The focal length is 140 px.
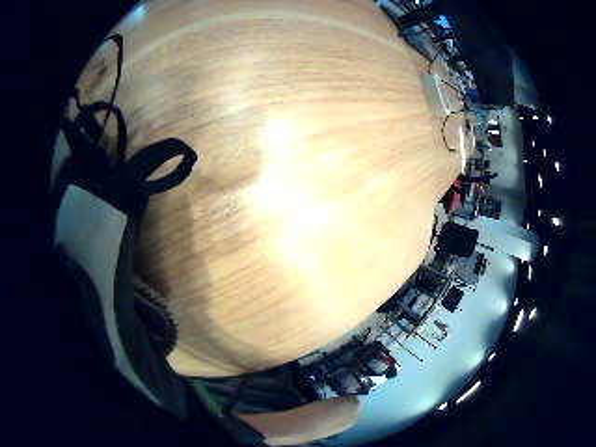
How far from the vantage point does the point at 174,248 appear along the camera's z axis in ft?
0.386
